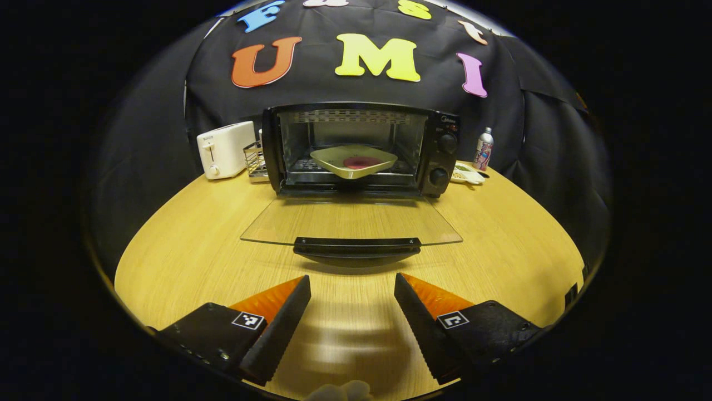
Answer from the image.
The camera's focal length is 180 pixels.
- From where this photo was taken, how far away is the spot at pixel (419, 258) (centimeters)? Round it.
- 21 centimeters.
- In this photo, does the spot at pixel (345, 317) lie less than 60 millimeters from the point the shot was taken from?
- No.
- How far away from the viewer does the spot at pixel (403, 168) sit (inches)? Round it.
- 13 inches.
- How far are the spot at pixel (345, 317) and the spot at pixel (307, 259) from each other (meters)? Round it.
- 0.09 meters.
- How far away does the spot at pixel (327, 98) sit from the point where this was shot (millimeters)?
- 513 millimeters.
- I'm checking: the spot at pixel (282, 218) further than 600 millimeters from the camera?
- No.
